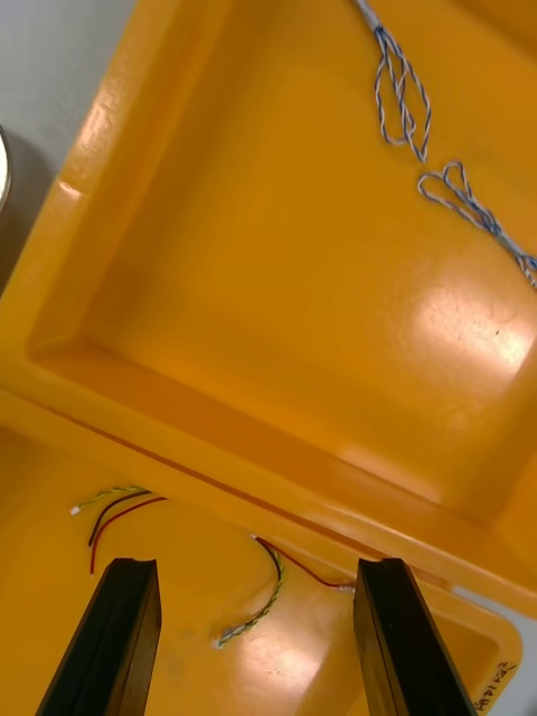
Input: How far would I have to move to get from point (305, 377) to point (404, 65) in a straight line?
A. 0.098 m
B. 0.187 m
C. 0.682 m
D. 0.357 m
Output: B. 0.187 m
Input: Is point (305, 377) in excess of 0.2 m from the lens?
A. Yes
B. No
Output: A. Yes
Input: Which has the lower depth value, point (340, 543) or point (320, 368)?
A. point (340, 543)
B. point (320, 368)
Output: A. point (340, 543)
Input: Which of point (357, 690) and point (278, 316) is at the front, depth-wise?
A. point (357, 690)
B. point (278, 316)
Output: B. point (278, 316)
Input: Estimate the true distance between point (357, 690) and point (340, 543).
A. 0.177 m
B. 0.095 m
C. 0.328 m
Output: A. 0.177 m
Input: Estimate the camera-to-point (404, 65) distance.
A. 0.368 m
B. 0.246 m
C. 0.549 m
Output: B. 0.246 m
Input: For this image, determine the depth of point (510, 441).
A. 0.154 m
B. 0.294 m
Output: B. 0.294 m
